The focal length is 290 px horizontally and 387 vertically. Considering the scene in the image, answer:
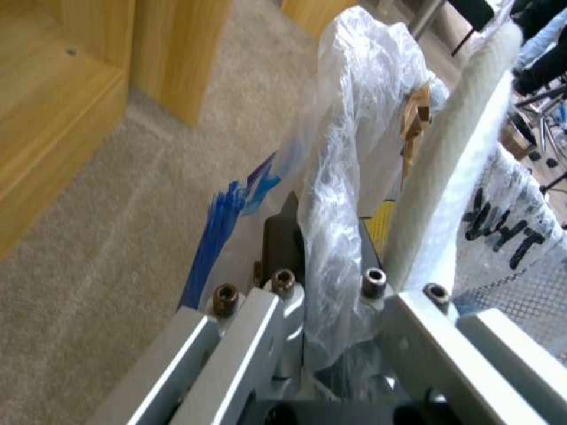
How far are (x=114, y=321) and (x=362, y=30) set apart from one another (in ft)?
1.552

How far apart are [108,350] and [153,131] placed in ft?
1.113

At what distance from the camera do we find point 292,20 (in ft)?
3.693

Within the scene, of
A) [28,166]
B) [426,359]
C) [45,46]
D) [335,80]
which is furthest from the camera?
[45,46]

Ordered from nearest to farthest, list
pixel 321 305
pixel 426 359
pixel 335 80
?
pixel 426 359, pixel 321 305, pixel 335 80

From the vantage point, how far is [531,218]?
0.212 metres

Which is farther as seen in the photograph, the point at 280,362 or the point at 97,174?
the point at 97,174

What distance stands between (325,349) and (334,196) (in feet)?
0.127

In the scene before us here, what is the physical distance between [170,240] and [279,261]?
0.492 m

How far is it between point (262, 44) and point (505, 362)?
3.269 ft

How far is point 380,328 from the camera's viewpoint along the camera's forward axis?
8.8 cm

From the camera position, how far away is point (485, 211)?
22.4 centimetres

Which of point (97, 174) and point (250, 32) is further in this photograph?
point (250, 32)

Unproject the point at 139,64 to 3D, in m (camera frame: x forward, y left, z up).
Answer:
(0.589, 0.297, 0.231)

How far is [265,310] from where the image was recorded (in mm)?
77

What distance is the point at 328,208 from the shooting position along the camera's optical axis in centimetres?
9.7

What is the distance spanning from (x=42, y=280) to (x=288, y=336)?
0.495 meters

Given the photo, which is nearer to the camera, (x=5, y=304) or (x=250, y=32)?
(x=5, y=304)

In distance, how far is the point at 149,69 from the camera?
591mm

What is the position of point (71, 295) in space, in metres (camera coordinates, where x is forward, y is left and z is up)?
(0.432, 0.322, -0.094)

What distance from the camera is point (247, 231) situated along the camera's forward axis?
0.124 metres

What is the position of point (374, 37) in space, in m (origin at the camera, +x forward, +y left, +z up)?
(0.142, -0.046, 0.066)

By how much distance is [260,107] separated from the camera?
2.660 ft
